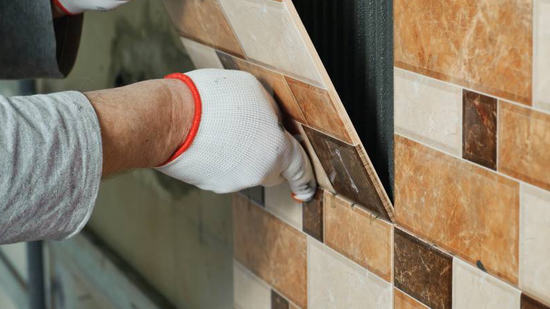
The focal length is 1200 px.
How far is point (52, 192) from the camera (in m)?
0.915
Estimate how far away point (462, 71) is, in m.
0.881
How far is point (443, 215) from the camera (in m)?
0.932
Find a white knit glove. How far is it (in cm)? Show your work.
Location: (238, 138)
Edge pixels: (168, 76), (306, 200)
Span in the image = √((306 − 168)² + (200 − 76)²) = 186 px
Real span ≈ 16.0 cm
Depth = focal length × real span ÷ span in the image = 1200 × 16.0 ÷ 186 = 103.2 cm
